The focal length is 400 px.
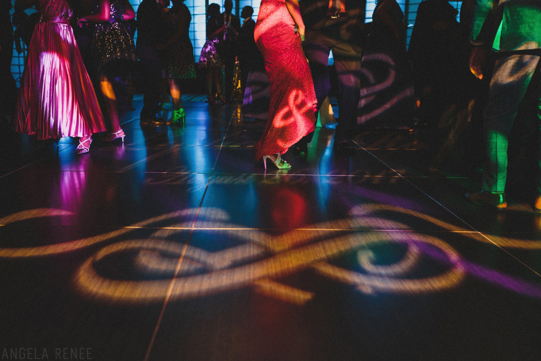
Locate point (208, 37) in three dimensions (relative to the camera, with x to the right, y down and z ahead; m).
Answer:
(-0.99, -2.30, 6.39)

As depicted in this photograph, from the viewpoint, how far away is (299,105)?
242 centimetres

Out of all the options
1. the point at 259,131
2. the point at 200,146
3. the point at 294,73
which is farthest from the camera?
the point at 259,131

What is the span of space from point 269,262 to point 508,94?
1333 millimetres

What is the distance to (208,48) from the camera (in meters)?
6.38

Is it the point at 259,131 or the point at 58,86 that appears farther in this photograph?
the point at 259,131

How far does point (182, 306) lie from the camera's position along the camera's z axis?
101cm

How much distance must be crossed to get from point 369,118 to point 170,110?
114 inches

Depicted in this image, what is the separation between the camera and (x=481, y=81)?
7.61 feet

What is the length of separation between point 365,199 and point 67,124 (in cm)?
211

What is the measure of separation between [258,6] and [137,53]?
6073 mm

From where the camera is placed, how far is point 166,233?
1.47m

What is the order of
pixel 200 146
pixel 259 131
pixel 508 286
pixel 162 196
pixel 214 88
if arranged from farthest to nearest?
pixel 214 88 > pixel 259 131 > pixel 200 146 > pixel 162 196 > pixel 508 286

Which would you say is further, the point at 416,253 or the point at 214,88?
the point at 214,88

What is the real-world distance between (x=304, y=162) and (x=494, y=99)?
1.22 metres

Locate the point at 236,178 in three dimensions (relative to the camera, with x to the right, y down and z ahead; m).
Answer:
(-0.19, -0.01, 2.25)

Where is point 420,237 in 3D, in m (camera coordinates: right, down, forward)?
(0.56, 0.21, 1.48)

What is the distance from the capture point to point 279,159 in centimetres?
250

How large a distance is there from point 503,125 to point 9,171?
263 cm

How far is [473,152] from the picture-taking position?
238 cm

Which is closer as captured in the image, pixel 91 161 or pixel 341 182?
pixel 341 182

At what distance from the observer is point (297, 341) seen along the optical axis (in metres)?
0.89

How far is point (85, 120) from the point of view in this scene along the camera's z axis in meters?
2.87
